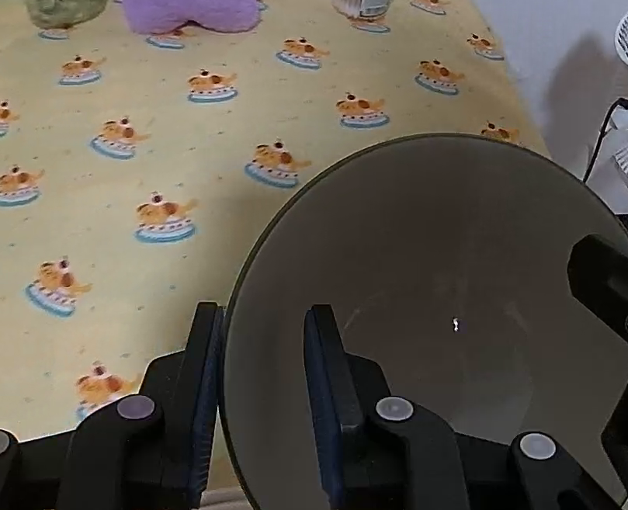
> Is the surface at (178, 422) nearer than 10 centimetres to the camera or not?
yes
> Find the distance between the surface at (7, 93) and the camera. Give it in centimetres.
32.3
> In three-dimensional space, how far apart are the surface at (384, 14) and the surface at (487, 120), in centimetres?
14.7
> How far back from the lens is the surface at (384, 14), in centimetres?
40.7
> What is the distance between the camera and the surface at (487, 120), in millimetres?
359
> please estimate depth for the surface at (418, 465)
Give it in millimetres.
69
